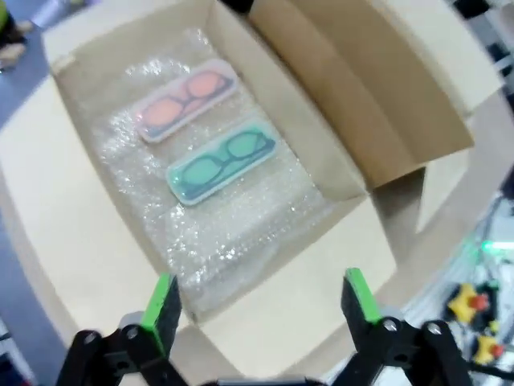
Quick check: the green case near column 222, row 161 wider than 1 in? yes
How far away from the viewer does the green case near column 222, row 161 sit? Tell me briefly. Roughly 15.3 in.
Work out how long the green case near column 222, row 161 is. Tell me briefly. 6.3 in, roughly.
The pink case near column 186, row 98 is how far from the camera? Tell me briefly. About 16.3 in.
